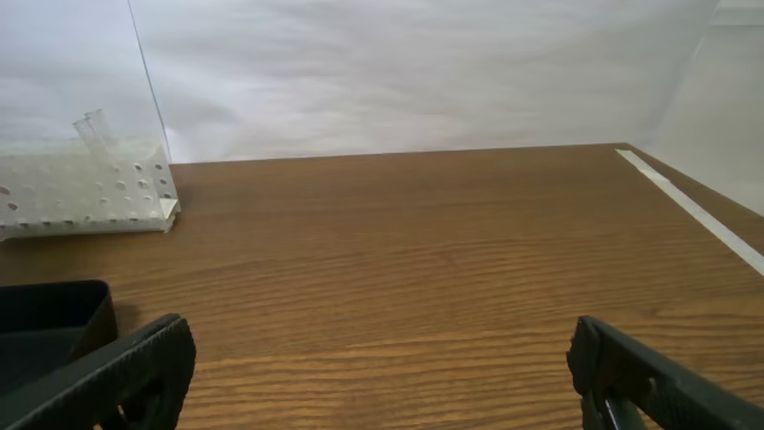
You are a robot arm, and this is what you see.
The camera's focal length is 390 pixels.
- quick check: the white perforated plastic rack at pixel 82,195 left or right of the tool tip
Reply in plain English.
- Left, as far as I can tell.
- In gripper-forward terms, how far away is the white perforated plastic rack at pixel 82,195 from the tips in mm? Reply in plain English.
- Approximately 296 millimeters.
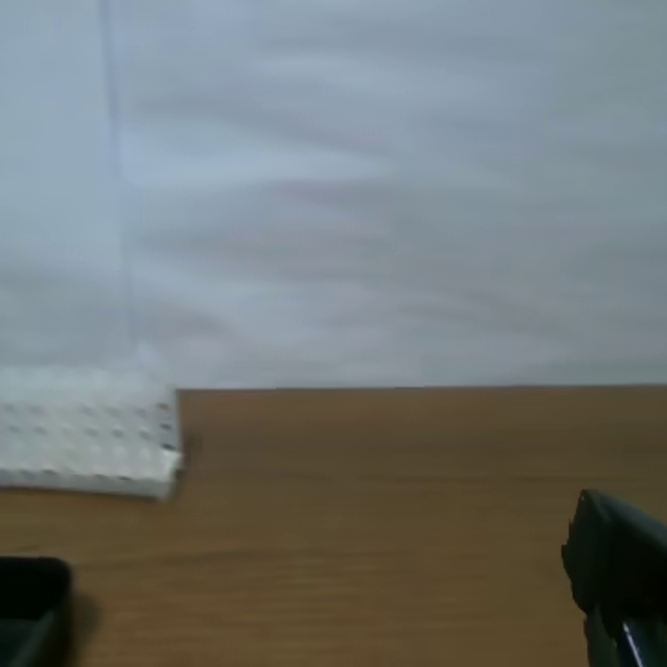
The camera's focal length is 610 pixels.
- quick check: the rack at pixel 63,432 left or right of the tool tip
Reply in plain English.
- Left, as far as I can tell.
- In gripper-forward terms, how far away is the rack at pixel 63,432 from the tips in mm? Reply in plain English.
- Approximately 317 millimeters.
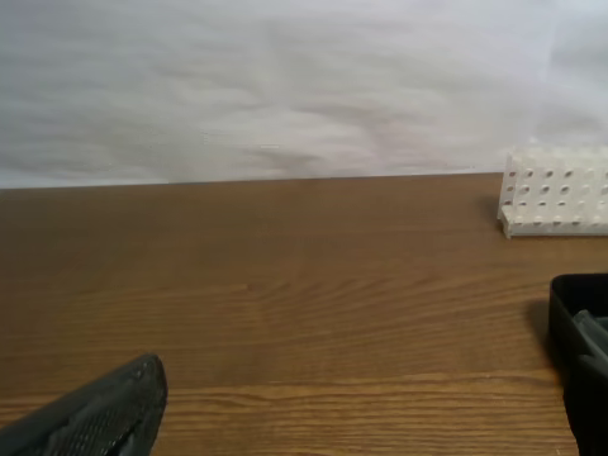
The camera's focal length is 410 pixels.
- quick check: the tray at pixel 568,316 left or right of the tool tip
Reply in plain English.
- Right, as far as I can tell.
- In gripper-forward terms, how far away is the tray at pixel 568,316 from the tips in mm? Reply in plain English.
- Approximately 189 millimeters.
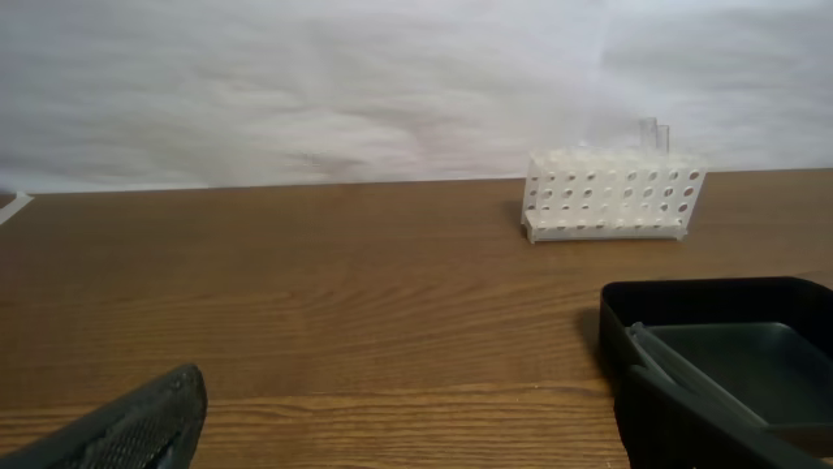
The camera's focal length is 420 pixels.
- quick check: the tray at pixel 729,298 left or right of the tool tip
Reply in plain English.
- Right, as far as I can tell.
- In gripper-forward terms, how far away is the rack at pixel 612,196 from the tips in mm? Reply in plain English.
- Approximately 372 millimeters.
